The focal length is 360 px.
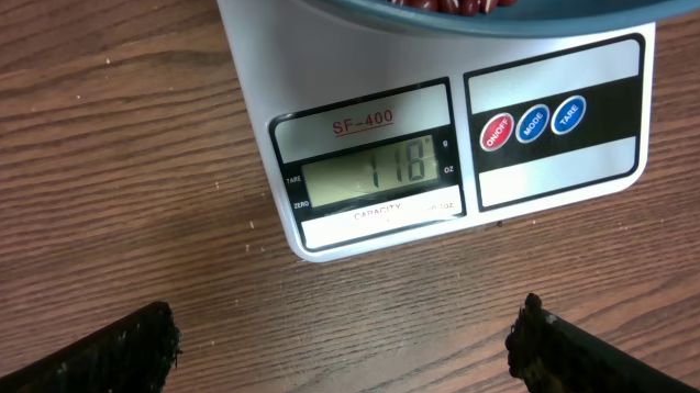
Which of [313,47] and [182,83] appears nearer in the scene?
[313,47]

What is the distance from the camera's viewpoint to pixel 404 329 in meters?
0.173

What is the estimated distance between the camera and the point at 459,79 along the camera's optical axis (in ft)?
0.429

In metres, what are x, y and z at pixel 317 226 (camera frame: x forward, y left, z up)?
(0.145, 0.013, -0.012)

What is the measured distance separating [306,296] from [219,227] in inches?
2.01

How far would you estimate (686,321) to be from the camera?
0.584 feet

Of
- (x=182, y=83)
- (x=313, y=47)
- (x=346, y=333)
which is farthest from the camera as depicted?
(x=346, y=333)

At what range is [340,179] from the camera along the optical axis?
0.140 metres

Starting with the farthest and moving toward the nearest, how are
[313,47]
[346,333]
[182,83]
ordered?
[346,333], [182,83], [313,47]

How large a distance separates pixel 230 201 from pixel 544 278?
152 mm

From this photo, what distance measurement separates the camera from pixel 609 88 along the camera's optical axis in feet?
0.443

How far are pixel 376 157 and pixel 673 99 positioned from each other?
0.452ft

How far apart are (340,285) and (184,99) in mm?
106

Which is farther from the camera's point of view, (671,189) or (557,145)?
(671,189)

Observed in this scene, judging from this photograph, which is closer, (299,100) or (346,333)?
(299,100)

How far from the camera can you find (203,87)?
0.148m

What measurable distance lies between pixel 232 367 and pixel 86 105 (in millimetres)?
134

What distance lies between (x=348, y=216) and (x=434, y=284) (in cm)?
5.8

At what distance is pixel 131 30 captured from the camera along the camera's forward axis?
143 millimetres

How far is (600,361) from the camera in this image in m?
0.067

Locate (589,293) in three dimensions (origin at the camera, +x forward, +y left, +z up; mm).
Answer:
(173, -118, -48)

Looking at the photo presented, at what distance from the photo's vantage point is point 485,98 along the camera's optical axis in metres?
0.133

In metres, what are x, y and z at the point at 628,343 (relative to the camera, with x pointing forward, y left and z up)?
(0.179, -0.142, -0.075)
